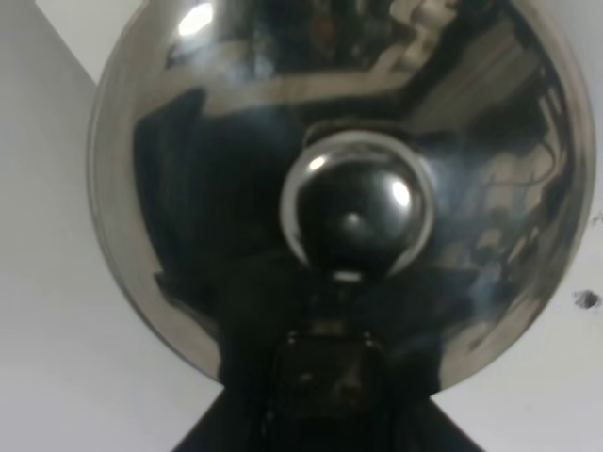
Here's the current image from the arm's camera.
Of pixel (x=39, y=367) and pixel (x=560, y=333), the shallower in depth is pixel (x=560, y=333).
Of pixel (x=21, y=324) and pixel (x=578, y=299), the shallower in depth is pixel (x=578, y=299).
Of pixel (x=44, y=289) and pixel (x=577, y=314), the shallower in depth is pixel (x=577, y=314).
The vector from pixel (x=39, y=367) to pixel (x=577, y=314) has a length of 31.8 cm.
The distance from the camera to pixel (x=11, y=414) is 37.1 cm.
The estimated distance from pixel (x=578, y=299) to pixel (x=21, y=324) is 32.5 cm.
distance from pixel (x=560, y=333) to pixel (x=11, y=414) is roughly 33.2 cm
